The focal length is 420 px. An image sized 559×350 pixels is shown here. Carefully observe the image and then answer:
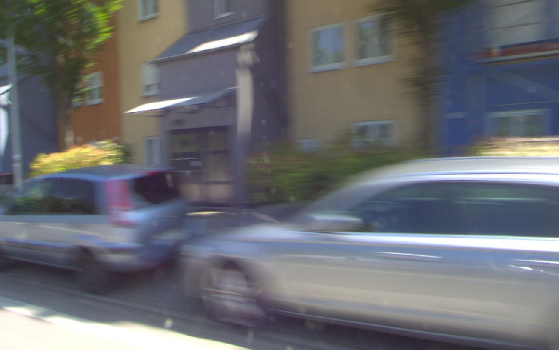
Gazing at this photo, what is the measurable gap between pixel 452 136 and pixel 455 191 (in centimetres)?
803

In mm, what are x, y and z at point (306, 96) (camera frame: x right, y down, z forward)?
(760, -2223, 12439)

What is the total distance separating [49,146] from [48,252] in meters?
13.9

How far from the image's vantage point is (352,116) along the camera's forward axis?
11868 mm

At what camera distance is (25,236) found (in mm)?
5609

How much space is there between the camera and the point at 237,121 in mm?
10528

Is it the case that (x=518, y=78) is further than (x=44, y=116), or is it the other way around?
(x=44, y=116)

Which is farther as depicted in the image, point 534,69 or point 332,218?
point 534,69

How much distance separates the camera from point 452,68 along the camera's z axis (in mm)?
10753

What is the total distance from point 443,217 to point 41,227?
4.94 meters

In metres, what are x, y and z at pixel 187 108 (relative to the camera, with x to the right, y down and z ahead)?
(-2.54, -1.76, 11.23)

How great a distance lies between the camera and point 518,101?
10213 millimetres

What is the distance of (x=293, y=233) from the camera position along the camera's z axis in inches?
151

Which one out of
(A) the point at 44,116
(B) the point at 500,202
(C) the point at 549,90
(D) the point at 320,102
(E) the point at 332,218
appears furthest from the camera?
(A) the point at 44,116

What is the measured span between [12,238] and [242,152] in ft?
19.0

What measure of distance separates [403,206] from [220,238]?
2015 millimetres

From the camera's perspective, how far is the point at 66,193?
5304mm

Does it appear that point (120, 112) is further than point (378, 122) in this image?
Yes

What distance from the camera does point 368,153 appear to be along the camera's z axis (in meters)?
7.79

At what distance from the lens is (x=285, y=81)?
12.7m

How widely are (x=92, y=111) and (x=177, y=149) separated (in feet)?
22.8

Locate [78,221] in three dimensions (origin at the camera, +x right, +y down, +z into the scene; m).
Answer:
(-2.54, 0.56, 5.03)

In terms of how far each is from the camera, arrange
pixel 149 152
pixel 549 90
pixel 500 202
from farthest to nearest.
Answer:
pixel 149 152 > pixel 549 90 > pixel 500 202
